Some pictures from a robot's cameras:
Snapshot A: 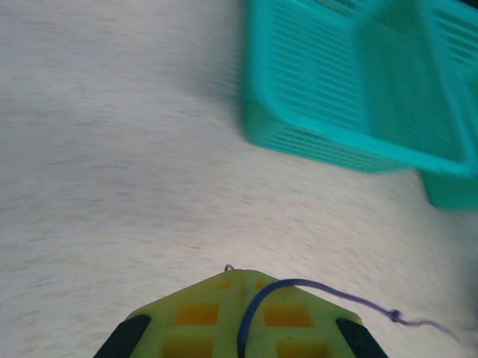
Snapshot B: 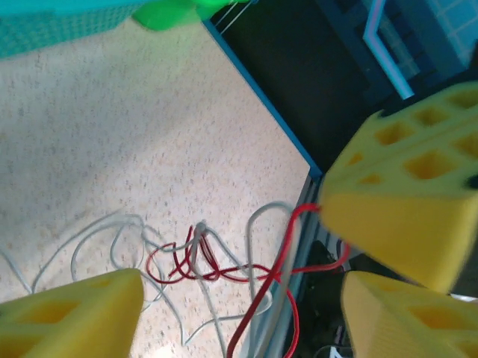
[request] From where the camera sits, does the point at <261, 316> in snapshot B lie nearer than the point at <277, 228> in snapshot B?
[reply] yes
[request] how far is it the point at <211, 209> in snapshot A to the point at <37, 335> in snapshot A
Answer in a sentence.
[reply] My estimate is 0.161 m.
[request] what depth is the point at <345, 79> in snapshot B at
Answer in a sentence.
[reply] The depth is 0.538 m.
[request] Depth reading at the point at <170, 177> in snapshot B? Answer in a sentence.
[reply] I'd say 0.315 m.
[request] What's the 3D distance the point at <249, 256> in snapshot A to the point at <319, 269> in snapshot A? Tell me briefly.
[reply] Best guess: 0.082 m.
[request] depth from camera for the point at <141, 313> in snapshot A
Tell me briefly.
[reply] 0.065 m, roughly.
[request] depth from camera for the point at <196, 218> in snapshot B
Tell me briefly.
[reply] Roughly 0.315 m from the viewpoint.
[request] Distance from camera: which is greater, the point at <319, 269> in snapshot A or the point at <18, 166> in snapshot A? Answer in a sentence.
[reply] The more distant is the point at <319, 269> in snapshot A.
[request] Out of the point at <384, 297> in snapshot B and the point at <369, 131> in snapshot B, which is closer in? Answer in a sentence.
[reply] The closer one is the point at <384, 297> in snapshot B.
